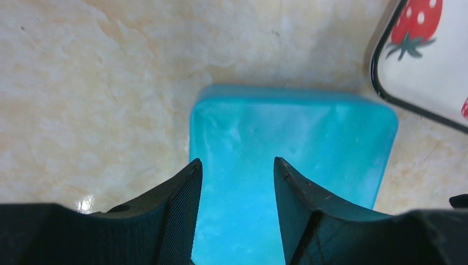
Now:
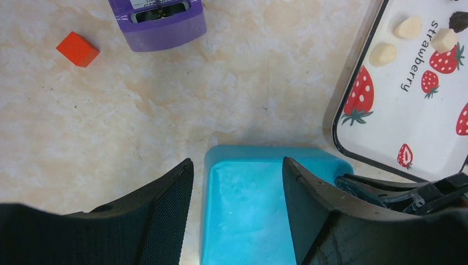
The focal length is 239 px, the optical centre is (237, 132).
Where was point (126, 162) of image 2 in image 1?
[97, 104]
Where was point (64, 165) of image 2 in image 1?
[23, 105]
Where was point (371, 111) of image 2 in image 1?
[433, 39]
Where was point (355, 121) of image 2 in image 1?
[406, 53]
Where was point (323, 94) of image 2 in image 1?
[362, 13]
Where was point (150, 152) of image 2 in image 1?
[126, 91]
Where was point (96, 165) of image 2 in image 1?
[62, 107]
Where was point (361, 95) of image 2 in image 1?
[421, 12]
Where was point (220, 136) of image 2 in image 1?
[215, 72]
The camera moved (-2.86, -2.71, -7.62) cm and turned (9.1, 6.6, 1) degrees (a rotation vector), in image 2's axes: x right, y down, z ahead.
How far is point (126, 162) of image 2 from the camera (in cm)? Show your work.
In image 1: (97, 104)
Lens distortion: small
With the camera's turn undone = (97, 104) rotated by (-9.1, -6.6, -1) degrees = (58, 144)
Disparity in x = 58 - 126 = -68 px
Pixels from centre = 58 - 237 = -179 px
Depth = (focal length · move right - pixels from centre · move ahead) / disparity = (239 · (-2.86) - (-179) · (-7.62)) / (-68) = (-683.54 - 1363.98) / (-68) = -2047.52 / (-68) = 30.1 cm
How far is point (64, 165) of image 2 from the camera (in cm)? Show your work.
In image 1: (23, 105)
Lens distortion: small
With the camera's turn undone = (23, 105) rotated by (-9.1, -6.6, -1) degrees = (-32, 147)
Disparity in x = -32 - 64 = -96 px
Pixels from centre = -32 - 237 = -269 px
Depth = (focal length · move right - pixels from centre · move ahead) / disparity = (239 · (-2.86) - (-269) · (-7.62)) / (-96) = (-683.54 - 2049.78) / (-96) = -2733.32 / (-96) = 28.5 cm
